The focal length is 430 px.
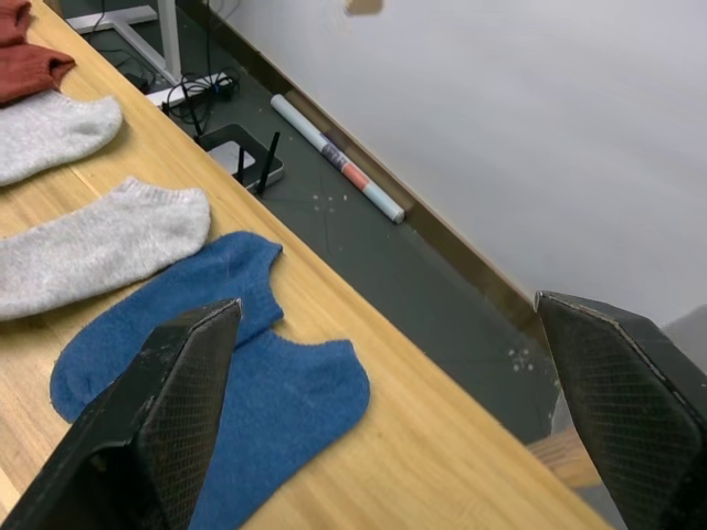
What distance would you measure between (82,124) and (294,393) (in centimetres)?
29.9

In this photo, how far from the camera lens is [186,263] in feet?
1.067

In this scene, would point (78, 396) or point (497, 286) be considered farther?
point (497, 286)

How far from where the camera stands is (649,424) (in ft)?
0.217

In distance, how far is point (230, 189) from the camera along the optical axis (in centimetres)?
38.2

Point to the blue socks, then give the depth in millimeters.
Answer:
(238, 381), 282 millimeters

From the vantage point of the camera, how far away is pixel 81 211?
1.087ft

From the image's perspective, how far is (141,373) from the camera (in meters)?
0.067

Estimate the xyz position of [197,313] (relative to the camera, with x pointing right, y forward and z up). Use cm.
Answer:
(-3.2, 9.0, -1.1)

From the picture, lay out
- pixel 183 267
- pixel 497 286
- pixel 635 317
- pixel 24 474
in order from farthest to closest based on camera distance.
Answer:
pixel 497 286 → pixel 183 267 → pixel 24 474 → pixel 635 317

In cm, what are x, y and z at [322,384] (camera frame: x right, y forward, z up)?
(-2.1, 29.2, -8.5)

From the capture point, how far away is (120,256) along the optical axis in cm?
31.6

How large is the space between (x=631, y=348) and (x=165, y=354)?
7.7 cm

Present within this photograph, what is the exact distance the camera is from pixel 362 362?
0.308 metres

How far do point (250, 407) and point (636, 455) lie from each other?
9.52 inches

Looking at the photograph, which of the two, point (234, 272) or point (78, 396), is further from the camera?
point (234, 272)

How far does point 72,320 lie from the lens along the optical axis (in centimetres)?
28.4

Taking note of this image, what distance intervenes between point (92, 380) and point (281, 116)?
1.274 meters
